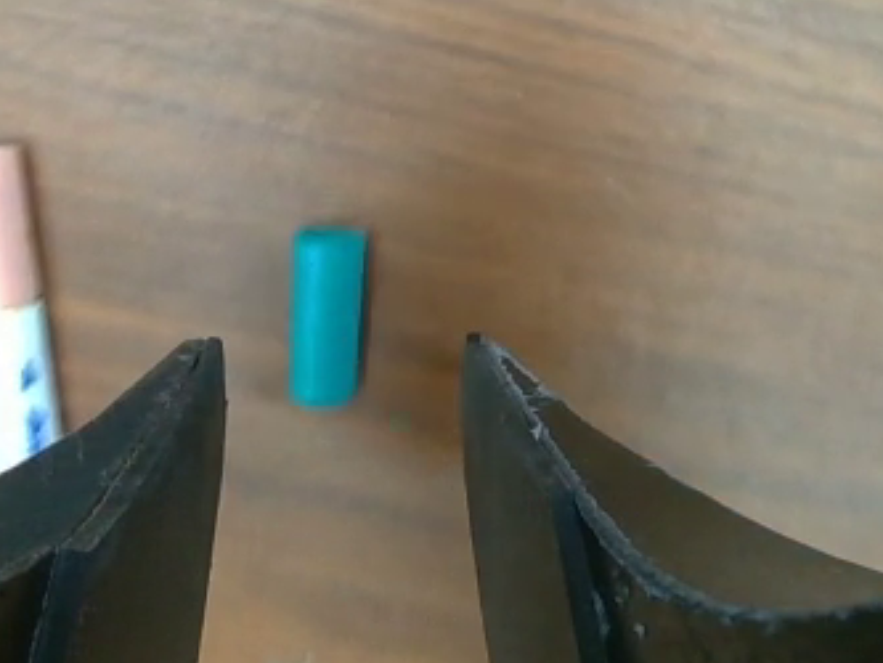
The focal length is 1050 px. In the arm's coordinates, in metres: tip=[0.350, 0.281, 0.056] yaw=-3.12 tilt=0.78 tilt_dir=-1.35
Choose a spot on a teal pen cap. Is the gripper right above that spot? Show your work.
Teal pen cap: at (330, 258)
Spot straight below the gripper: (382, 309)
Offset right in the image ≈ -0.008 m
Offset up in the image ≈ 0.010 m
Image right, in the arm's axes = (cos(yaw), sin(yaw)) = (cos(-3.12), sin(-3.12)) = (-1.000, -0.022)
Image up, in the arm's axes = (-sin(yaw), cos(yaw)) = (0.022, -1.000)
Move = offset right × image right + offset up × image up = -0.008 × (-1.000, -0.022) + 0.010 × (0.022, -1.000) = (0.008, -0.010) m
Target = tip + move = (0.350, 0.281) + (0.008, -0.010) = (0.358, 0.271) m
Length of the move = √(0.008² + (-0.010)²) = 0.013 m
Lined up (within 0.02 m)? 0.013 < 0.02, so yes
